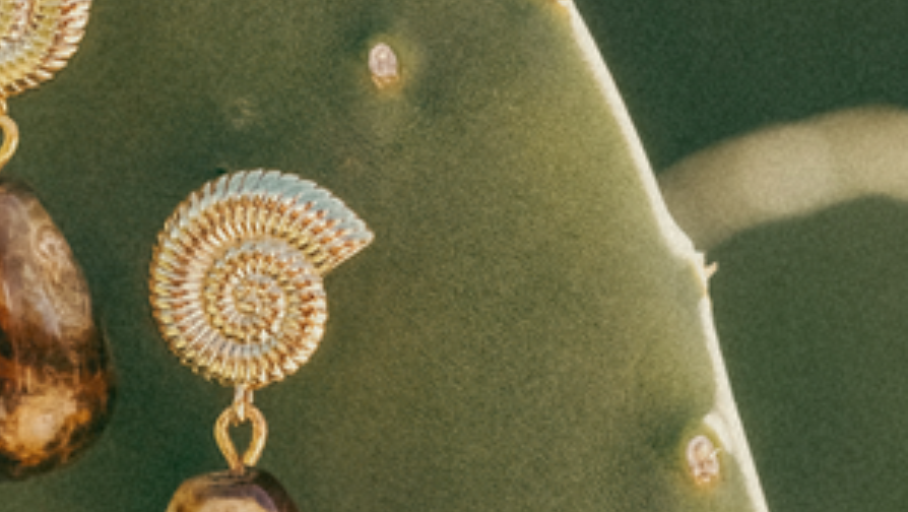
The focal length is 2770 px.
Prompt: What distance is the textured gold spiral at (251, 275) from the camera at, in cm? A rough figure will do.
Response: 18

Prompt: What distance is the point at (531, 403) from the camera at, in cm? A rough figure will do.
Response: 19

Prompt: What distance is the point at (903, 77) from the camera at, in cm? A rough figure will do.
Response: 24

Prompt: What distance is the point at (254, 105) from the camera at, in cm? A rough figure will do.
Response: 19

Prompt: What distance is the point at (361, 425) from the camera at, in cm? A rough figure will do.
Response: 19

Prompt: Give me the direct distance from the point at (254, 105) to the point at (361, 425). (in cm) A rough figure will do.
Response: 2

